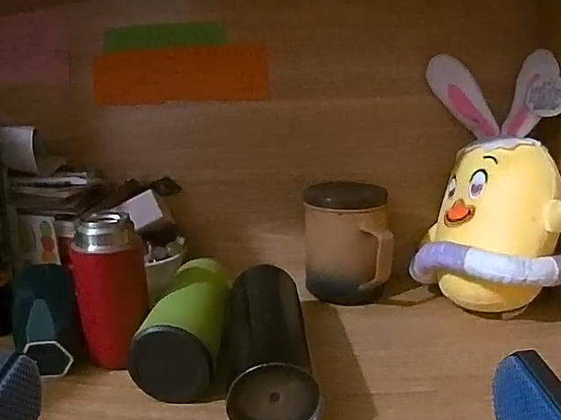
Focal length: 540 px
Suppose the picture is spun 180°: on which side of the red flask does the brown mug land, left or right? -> left
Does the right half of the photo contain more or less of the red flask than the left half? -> less
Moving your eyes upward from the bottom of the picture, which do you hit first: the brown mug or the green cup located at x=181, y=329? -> the green cup
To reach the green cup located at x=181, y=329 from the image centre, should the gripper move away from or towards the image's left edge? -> towards
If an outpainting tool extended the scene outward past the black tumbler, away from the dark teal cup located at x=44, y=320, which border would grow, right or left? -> right
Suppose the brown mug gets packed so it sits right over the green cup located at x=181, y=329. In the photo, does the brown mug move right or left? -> left
